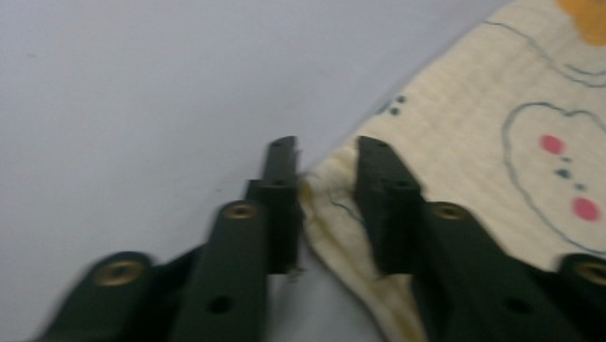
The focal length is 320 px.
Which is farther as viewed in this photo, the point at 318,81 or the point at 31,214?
the point at 318,81

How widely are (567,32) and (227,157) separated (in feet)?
0.547

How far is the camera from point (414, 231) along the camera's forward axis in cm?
7.6

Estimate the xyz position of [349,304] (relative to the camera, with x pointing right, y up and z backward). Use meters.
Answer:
(0.012, -0.036, -0.085)

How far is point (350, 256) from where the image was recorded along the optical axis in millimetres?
88

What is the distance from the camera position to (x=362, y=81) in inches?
5.56

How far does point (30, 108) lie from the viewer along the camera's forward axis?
13.3 centimetres

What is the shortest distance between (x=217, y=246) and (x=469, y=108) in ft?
0.319

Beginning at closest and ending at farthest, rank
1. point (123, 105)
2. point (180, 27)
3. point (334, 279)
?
point (334, 279) → point (123, 105) → point (180, 27)

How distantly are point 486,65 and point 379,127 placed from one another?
5.5cm

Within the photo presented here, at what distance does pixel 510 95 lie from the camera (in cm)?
11.7

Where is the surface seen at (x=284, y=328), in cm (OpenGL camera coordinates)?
(-0.5, -4.7, -9.4)

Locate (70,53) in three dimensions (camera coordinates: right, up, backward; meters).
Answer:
(-0.109, 0.055, -0.149)

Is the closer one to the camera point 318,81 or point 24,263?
point 24,263

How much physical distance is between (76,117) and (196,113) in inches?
1.93

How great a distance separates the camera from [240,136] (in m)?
0.127

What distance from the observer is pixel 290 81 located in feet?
0.462

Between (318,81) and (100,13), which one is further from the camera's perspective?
(100,13)

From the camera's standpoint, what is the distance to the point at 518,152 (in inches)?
4.10

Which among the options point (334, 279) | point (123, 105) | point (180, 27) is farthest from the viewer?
point (180, 27)

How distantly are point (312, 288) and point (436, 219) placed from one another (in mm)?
42

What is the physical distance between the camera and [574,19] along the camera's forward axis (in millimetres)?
152
